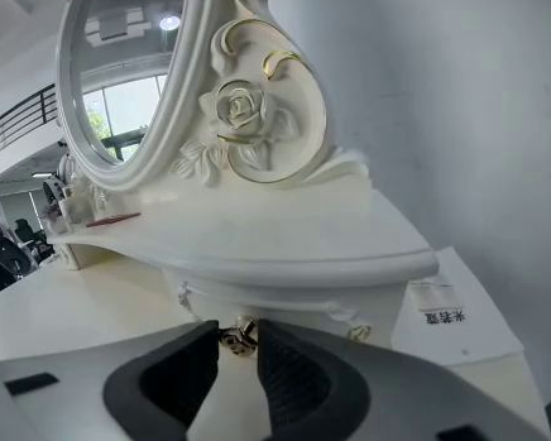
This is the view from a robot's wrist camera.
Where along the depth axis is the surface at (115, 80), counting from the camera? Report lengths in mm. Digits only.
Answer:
2523
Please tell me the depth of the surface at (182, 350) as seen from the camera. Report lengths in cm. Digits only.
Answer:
6.3
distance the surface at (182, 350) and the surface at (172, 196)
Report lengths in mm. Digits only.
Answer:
244
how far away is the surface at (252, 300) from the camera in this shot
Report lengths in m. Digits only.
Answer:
0.108
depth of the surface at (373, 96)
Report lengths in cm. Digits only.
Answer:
36.2
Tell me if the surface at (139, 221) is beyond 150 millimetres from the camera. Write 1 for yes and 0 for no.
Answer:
1
